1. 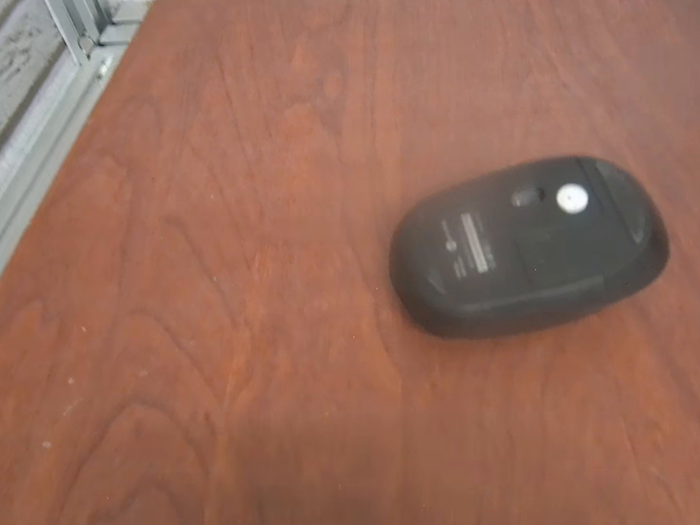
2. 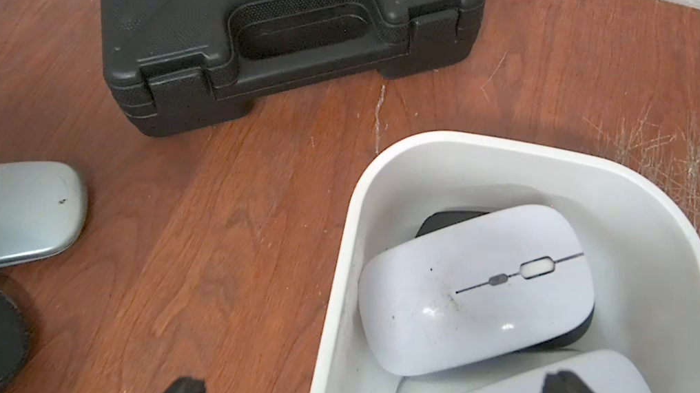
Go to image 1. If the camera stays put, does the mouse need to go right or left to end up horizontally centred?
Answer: left
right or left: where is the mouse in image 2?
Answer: right
